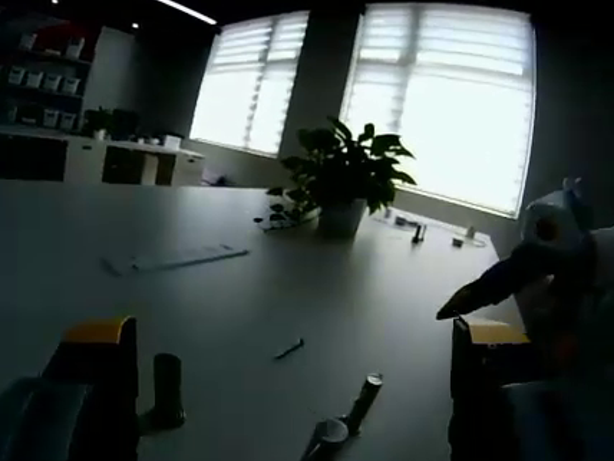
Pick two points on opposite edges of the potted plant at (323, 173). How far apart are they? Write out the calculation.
Physical size ≈ 38.2 cm
Edges: (282, 163), (394, 191)
Apparent size = √((394 − 282)² + (191 − 163)²) = 115 px
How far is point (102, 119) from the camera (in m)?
2.687
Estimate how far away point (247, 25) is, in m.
3.730
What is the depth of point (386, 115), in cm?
255.4
